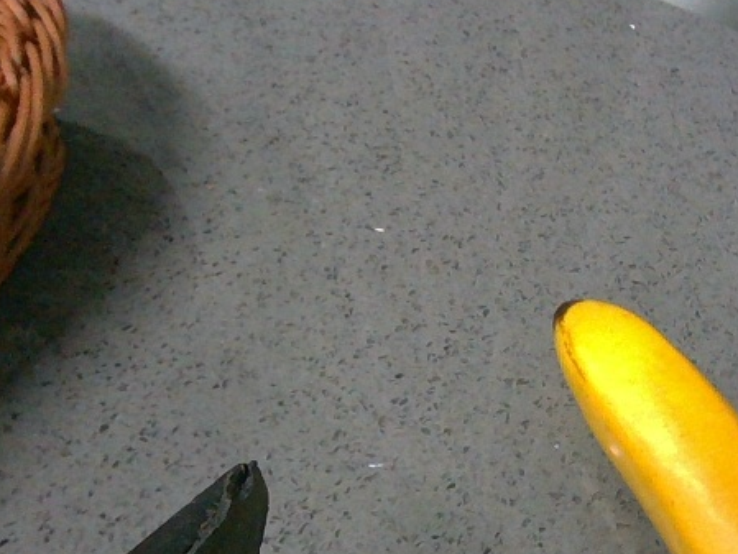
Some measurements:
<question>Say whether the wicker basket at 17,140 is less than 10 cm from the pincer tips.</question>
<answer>no</answer>
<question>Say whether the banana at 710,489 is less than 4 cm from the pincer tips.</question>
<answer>no</answer>
